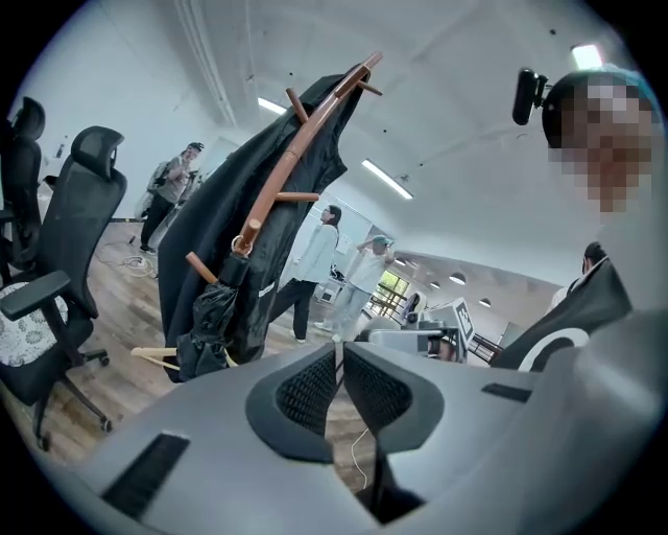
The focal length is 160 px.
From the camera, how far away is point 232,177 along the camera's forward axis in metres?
0.277

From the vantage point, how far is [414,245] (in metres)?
4.218

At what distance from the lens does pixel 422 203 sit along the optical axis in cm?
385.6

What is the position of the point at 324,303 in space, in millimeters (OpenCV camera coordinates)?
(-279, 876, 3691)

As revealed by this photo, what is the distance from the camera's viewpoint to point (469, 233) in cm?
283.0

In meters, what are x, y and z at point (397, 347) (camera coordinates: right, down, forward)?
(0.068, 0.089, 0.157)

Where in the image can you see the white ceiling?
[470, 64]

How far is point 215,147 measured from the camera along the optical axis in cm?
267.1

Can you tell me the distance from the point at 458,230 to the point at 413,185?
1.585 metres

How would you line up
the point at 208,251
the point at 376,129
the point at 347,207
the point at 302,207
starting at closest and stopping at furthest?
the point at 208,251 → the point at 302,207 → the point at 376,129 → the point at 347,207

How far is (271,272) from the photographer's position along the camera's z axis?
1.181 feet

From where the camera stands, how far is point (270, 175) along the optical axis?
10.69 inches

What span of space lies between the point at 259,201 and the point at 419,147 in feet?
12.262

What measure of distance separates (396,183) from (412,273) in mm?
3292

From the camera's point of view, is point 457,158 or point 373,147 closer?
point 457,158

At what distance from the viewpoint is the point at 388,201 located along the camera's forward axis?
4.296m

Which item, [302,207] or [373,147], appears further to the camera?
[373,147]

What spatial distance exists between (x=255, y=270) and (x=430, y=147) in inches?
145.83
